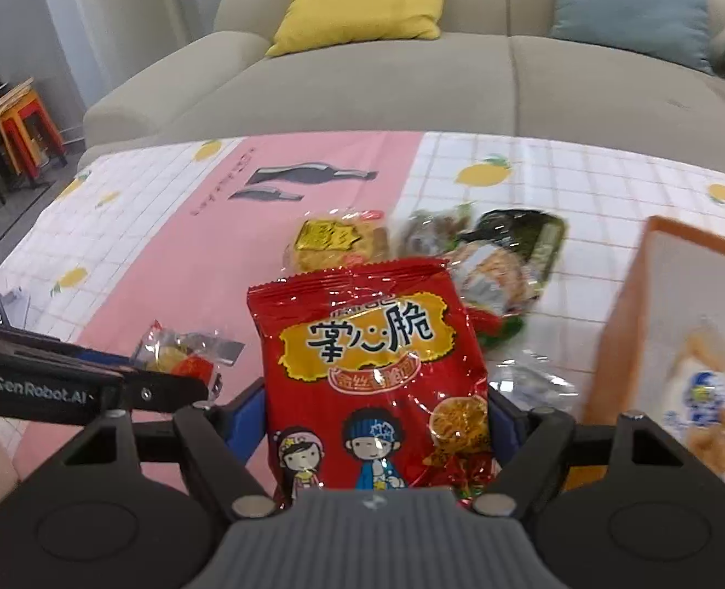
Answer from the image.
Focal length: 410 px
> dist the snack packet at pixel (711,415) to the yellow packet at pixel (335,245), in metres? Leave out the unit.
0.306
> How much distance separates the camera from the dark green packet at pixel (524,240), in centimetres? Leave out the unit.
33.6
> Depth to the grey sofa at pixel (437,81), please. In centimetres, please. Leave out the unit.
64.8
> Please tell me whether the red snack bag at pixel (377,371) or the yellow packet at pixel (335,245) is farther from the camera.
yellow packet
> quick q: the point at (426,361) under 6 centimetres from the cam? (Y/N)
N
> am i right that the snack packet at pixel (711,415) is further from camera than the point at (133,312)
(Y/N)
N
